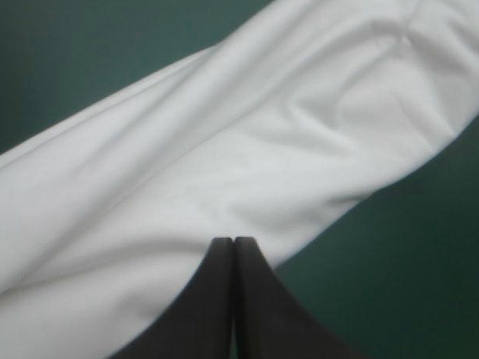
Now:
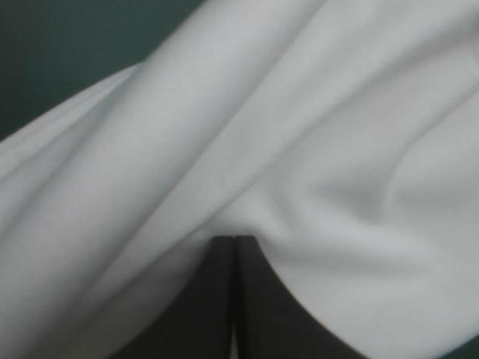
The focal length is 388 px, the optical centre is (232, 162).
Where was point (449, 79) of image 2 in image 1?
[359, 66]
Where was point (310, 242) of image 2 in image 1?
[292, 133]
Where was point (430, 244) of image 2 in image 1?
[355, 147]
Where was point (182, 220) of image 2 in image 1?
[232, 114]
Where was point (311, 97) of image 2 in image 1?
[292, 67]
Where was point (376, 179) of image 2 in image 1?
[324, 108]
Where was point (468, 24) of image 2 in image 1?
[367, 43]
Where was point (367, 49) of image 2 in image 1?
[318, 49]
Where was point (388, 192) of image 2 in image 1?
[331, 116]
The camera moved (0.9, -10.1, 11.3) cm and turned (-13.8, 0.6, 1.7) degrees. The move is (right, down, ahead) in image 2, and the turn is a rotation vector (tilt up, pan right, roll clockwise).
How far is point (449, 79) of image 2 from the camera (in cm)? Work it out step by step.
Match in image 1: (359, 66)
Lens distortion: small
With the camera's turn undone = (359, 66) rotated by (13.8, -0.6, -1.7) degrees = (362, -45)
Disparity in y = -45 − 79 = -124 px
Pixels from centre = -45 − 162 = -207 px
Depth = (focal length × move down − pixels from centre × move ahead) ÷ disparity = (388 × (-10.1) − (-207) × 11.3) ÷ (-124) = (-3918.8 − (-2339.1)) ÷ (-124) = -1579.7 ÷ (-124) = 12.7 cm
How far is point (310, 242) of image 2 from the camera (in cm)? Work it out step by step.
Match in image 1: (292, 133)
Lens distortion: small
With the camera's turn undone = (292, 133) rotated by (13.8, -0.6, -1.7) degrees = (288, 34)
Disparity in y = 34 − 242 = -208 px
Pixels from centre = 34 − 162 = -128 px
Depth = (focal length × move down − pixels from centre × move ahead) ÷ disparity = (388 × (-10.1) − (-128) × 11.3) ÷ (-208) = (-3918.8 − (-1446.4)) ÷ (-208) = -2472.4 ÷ (-208) = 11.9 cm
